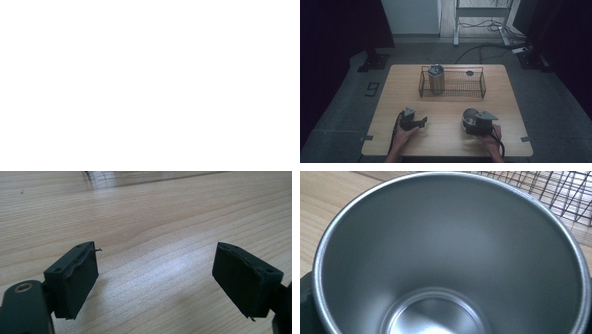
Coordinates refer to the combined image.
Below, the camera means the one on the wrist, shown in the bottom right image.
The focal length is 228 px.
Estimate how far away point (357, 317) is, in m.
0.088
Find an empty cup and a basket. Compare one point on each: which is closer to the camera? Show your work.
Empty cup: pixel (452, 241), depth ≈ 10.6 cm
Basket: pixel (524, 172), depth ≈ 27.9 cm
Comparison: 10.6 < 27.9
Closer to the camera: empty cup
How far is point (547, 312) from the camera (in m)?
0.078
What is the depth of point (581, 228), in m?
0.218
